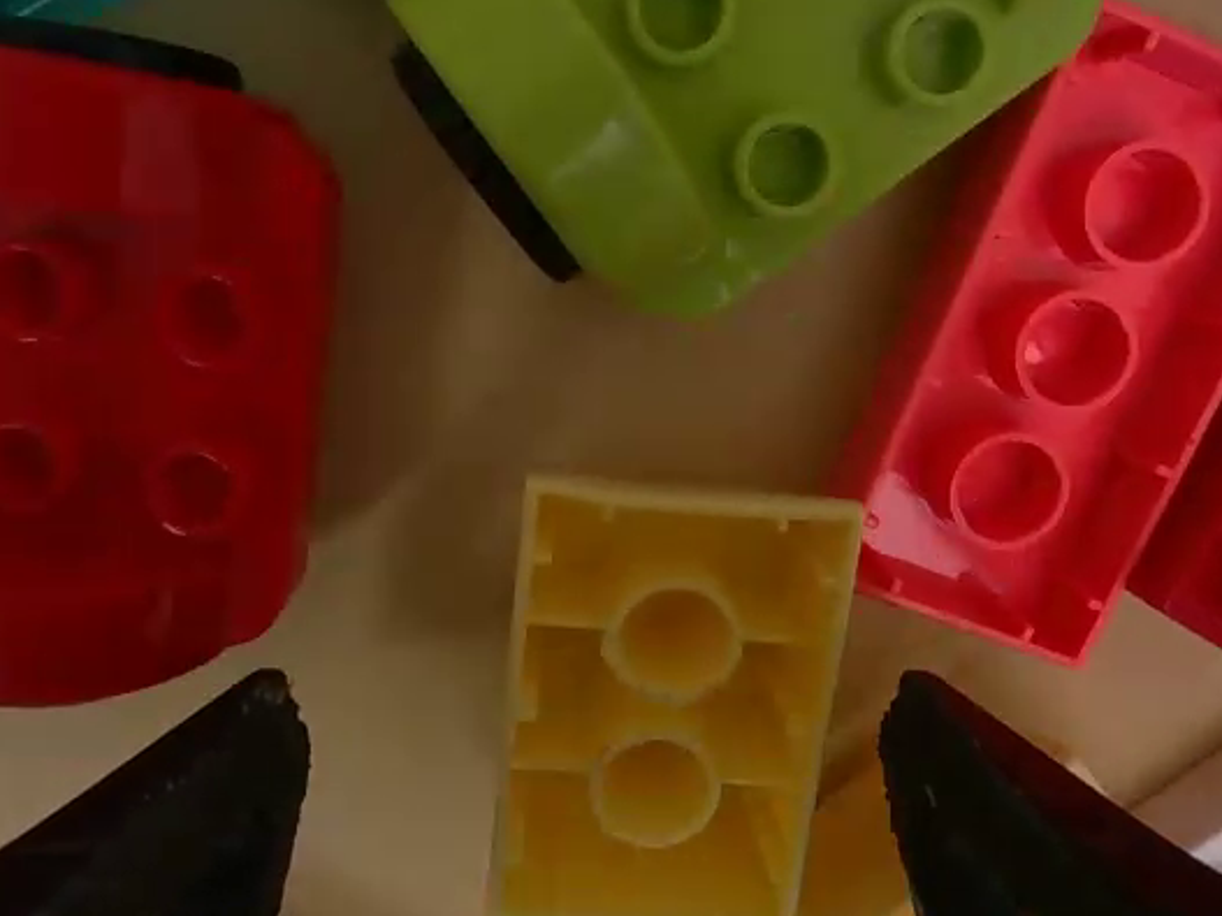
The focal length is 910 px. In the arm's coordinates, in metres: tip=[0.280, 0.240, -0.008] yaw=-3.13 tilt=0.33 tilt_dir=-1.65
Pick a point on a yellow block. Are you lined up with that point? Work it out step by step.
Yellow block: at (671, 648)
Spot straight below the gripper: (590, 724)
Gap right in the image ≈ 0.008 m
Gap up in the image ≈ 0.010 m
Image right, in the arm's axes = (cos(yaw), sin(yaw)) = (cos(-3.13), sin(-3.13)) = (-1.000, -0.012)
Image up, in the arm's axes = (-sin(yaw), cos(yaw)) = (0.012, -1.000)
Move = gap right × image right + gap up × image up = 0.008 × (-1.000, -0.012) + 0.010 × (0.012, -1.000) = (-0.008, -0.010) m
Target = tip + move = (0.280, 0.240) + (-0.008, -0.010) = (0.272, 0.230) m
Length of the move = √((-0.008)² + (-0.010)²) = 0.013 m
Lined up (within 0.02 m)? 0.013 < 0.02, so yes
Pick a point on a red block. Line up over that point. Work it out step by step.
Red block: at (1074, 342)
Spot straight below the gripper: (590, 724)
Gap right in the image ≈ 0.054 m
Gap up in the image ≈ 0.039 m
Image right, in the arm's axes = (cos(yaw), sin(yaw)) = (cos(-3.13), sin(-3.13)) = (-1.000, -0.012)
Image up, in the arm's axes = (-sin(yaw), cos(yaw)) = (0.012, -1.000)
Move = gap right × image right + gap up × image up = 0.054 × (-1.000, -0.012) + 0.039 × (0.012, -1.000) = (-0.054, -0.040) m
Target = tip + move = (0.280, 0.240) + (-0.054, -0.040) = (0.226, 0.200) m
Length of the move = √((-0.054)² + (-0.040)²) = 0.067 m
Lined up before the move (within 0.02 m)? 0.067 ≥ 0.02, so no
